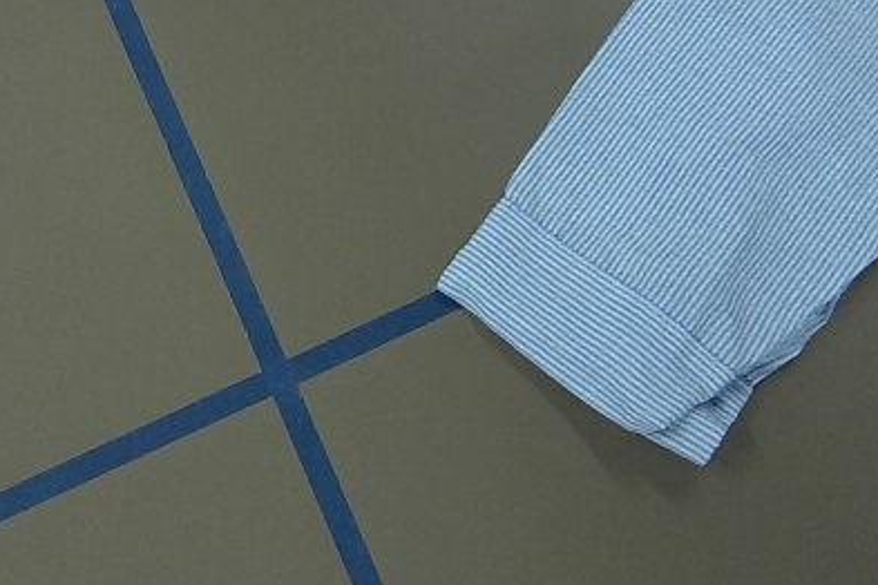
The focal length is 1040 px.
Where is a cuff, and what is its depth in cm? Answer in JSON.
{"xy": [606, 342], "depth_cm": 38.1}
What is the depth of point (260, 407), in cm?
38.7
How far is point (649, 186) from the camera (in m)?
0.398
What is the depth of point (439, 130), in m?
0.410
